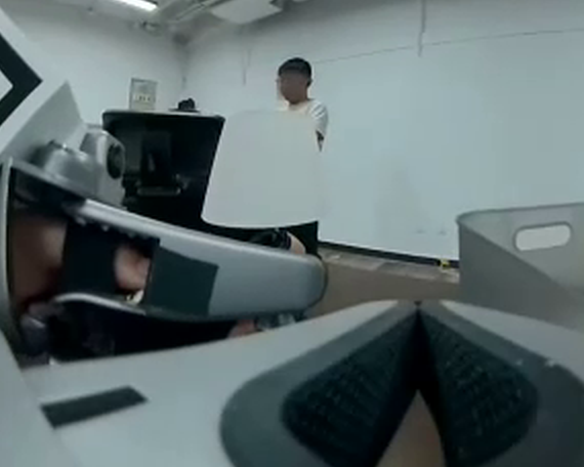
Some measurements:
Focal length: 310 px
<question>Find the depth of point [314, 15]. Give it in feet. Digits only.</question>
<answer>10.1</answer>
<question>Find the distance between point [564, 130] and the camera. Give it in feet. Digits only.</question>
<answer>5.3</answer>
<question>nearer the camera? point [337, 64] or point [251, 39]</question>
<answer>point [337, 64]</answer>
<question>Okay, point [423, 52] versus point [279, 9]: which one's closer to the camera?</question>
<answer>point [423, 52]</answer>
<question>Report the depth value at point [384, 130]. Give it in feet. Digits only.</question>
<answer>8.9</answer>
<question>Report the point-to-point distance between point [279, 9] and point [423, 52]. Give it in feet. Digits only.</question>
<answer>6.3</answer>
